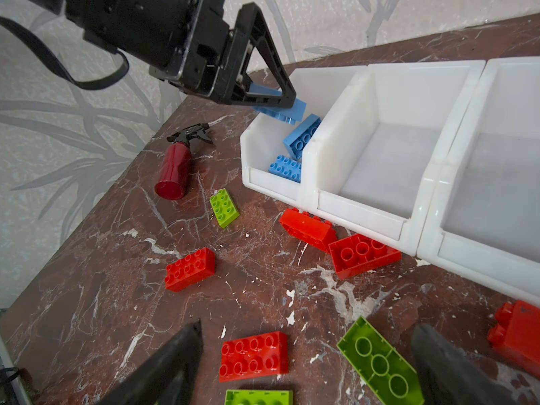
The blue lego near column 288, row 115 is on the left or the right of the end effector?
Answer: Left.
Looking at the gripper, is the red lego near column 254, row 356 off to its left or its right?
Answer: Left.
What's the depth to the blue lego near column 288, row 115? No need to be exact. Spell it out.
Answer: Twenty-three centimetres.
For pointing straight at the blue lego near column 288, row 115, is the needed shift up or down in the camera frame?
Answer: Up.
